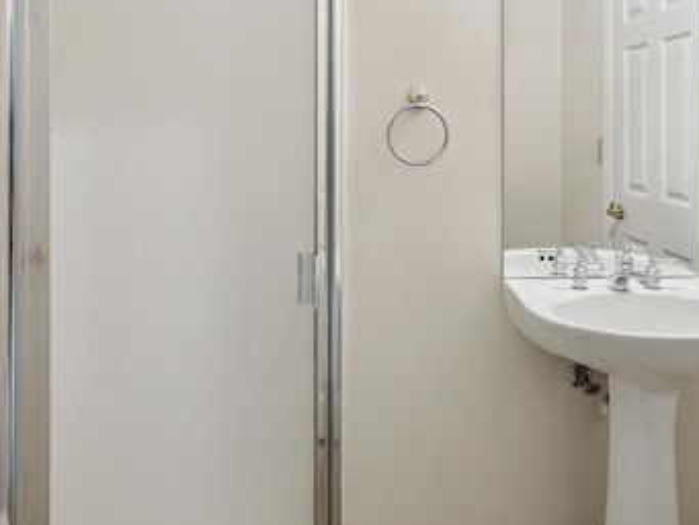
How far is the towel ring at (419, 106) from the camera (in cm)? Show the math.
Edges: (417, 86), (417, 167)
Physical span: about 22.3 cm
Span in the image = 167 - 86 = 81 px
Focal length: about 740 px
Depth = focal length * physical span / span in the image = 740 * 22.3 / 81 = 203.7 cm
